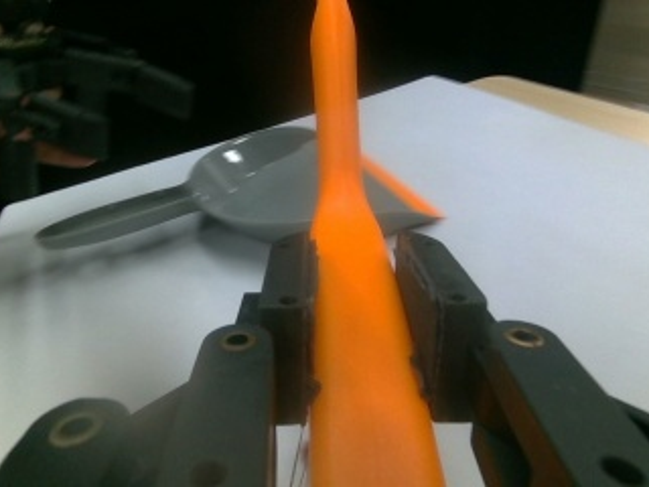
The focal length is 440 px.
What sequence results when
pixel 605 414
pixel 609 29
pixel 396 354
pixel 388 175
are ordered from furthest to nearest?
pixel 609 29
pixel 388 175
pixel 396 354
pixel 605 414

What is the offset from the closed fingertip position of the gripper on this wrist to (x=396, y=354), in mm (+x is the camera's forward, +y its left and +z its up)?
(-28, -8, -15)

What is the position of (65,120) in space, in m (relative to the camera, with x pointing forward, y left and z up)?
(0.208, 0.125, 0.059)

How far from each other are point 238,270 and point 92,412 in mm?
226

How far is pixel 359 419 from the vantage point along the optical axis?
7.5 cm

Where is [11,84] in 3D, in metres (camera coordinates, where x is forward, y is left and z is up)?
(0.218, 0.159, 0.081)

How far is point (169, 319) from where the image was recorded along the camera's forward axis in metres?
0.26

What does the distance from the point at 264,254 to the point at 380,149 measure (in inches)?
6.60

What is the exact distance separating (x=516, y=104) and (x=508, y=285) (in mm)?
267

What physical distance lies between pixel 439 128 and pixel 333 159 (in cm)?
32.7

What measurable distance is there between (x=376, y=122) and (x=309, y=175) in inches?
4.81

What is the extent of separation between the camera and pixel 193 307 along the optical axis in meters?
0.26

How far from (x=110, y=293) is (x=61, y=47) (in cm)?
15.8

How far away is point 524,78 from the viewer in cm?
107.1

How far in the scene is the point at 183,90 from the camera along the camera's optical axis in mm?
285

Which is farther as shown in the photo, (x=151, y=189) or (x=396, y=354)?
(x=151, y=189)

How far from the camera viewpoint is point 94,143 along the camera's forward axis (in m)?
0.21

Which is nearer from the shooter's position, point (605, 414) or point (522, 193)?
point (605, 414)

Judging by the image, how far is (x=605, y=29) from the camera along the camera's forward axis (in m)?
1.30

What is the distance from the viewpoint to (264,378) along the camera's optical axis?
60 millimetres

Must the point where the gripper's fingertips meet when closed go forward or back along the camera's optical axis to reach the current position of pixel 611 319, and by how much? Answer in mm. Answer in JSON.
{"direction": "forward", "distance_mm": 98}

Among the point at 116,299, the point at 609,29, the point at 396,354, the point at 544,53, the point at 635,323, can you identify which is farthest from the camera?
the point at 609,29

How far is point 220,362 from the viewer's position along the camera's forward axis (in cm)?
6.5

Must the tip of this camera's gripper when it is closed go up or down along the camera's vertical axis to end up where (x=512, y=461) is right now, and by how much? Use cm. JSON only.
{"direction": "down", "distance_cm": 2.5}

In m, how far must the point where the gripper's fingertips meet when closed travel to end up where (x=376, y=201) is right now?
0.21

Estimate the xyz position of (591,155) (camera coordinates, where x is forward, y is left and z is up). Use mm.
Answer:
(335, -201, 67)

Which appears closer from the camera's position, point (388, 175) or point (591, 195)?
point (591, 195)
